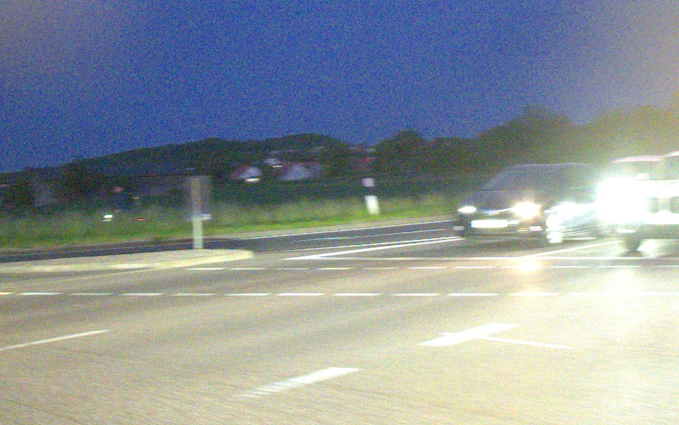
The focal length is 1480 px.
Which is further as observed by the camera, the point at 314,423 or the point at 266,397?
the point at 266,397

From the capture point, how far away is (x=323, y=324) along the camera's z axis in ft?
48.0

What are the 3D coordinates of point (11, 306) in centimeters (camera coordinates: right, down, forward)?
(-382, 108, 1736)

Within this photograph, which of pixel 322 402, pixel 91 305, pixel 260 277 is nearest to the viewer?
pixel 322 402

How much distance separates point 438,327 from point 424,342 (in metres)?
0.97

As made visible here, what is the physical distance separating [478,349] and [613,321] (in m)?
2.29

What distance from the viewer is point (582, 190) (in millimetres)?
26704

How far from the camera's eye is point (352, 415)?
9317 millimetres

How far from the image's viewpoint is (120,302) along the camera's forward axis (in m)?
17.5

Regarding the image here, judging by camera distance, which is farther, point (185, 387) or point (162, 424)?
point (185, 387)

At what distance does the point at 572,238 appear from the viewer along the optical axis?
86.7 feet

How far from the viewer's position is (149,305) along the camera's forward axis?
16.7 metres

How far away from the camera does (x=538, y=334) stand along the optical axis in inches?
521

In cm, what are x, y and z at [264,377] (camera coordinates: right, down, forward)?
(-57, 123, 1121)

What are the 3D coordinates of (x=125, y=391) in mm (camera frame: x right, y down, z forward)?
(-1539, 1282, 10719)

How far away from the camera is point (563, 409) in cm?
926

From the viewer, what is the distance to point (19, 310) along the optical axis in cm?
1671

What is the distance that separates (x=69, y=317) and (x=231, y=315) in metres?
1.76

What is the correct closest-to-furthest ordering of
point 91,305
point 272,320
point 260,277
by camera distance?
point 272,320 < point 91,305 < point 260,277

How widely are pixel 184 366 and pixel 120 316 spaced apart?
13.5 feet

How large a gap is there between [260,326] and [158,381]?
3.57m

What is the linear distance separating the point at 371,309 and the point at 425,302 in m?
0.87
